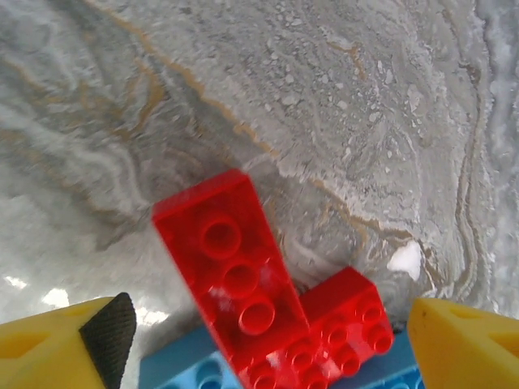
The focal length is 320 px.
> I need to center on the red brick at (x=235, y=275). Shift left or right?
My answer: left.
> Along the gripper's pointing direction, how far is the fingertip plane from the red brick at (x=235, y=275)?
Around 0.6 in to go.
